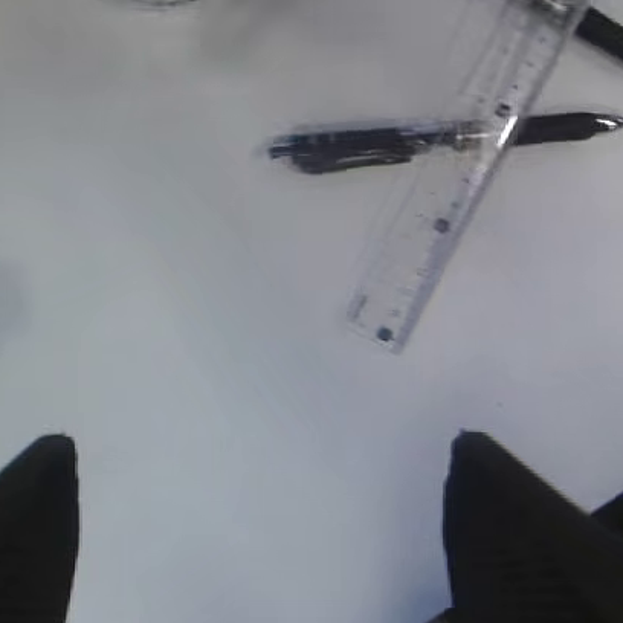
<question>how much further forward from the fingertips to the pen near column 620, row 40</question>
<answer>~22 centimetres</answer>
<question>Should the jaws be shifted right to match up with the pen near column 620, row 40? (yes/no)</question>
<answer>yes</answer>
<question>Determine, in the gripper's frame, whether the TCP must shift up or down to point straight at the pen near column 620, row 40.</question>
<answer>up</answer>
